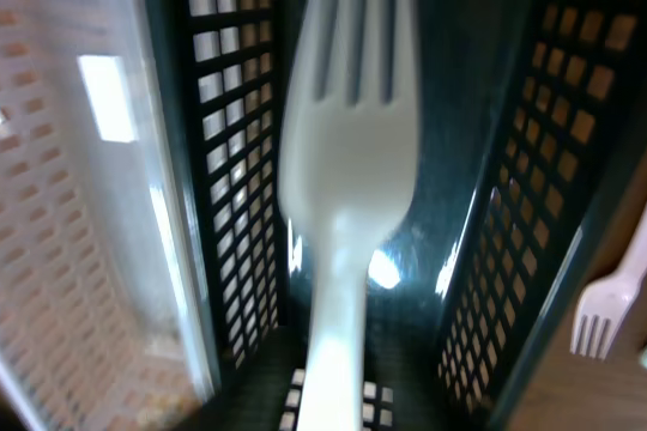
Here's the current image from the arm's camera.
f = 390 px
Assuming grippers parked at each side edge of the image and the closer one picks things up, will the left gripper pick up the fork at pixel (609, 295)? no
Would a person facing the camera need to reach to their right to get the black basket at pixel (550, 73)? no
